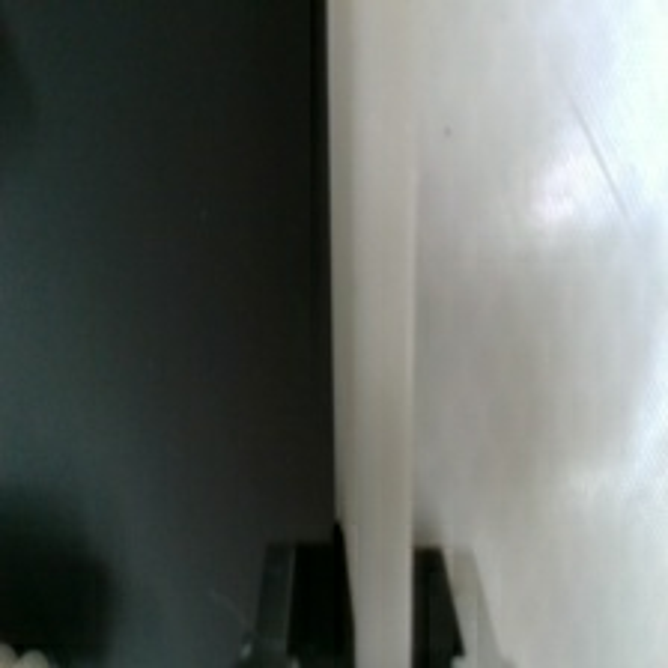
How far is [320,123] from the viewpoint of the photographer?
0.106m

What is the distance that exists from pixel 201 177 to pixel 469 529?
0.275 ft

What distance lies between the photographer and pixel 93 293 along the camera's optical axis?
118 millimetres

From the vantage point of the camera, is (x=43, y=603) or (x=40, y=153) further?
(x=43, y=603)

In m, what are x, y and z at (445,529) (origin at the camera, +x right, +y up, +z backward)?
(0.028, -0.030, -0.123)

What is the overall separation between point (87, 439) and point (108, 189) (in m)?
0.039

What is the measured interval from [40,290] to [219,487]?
0.053 meters

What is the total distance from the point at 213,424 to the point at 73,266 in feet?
0.134

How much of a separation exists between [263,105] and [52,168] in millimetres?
53

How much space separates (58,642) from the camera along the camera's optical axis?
5.42 inches

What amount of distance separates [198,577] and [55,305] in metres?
0.054

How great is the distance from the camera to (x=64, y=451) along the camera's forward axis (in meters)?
0.127

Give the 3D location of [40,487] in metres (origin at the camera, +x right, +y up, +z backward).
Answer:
(-0.082, -0.025, -0.130)

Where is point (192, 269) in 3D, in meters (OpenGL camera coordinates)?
(-0.036, 0.008, -0.115)

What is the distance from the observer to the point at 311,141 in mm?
107

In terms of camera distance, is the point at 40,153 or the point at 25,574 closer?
the point at 40,153

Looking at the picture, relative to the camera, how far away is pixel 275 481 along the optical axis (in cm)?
12.2

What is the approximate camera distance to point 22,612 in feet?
0.451

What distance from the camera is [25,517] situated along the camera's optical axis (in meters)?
0.132

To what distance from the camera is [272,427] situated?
12.0 centimetres
